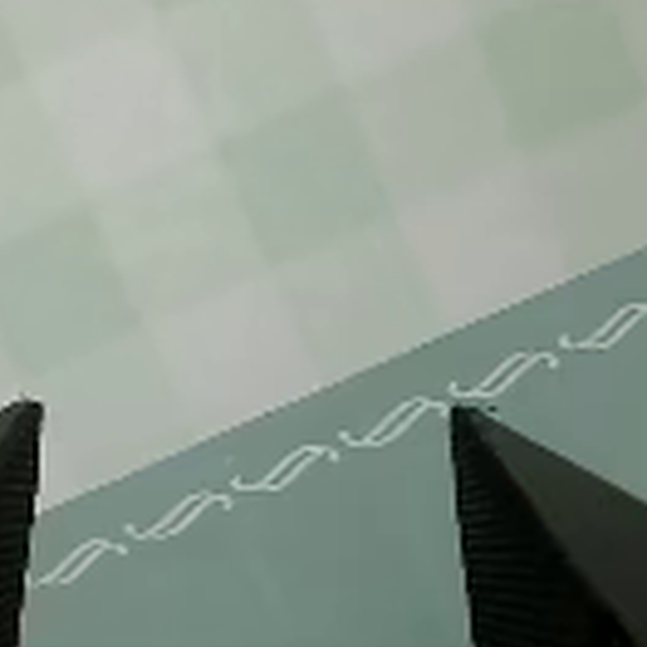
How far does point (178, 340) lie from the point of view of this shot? Around 33.6 centimeters.
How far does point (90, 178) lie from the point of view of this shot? Around 32.3 centimeters.
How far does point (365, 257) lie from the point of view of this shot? Around 33.6 centimeters.
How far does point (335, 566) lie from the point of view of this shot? Around 35.7 centimeters.
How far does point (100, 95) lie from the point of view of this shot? Around 31.8 centimeters.
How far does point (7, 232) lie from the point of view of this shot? Around 32.4 centimeters.
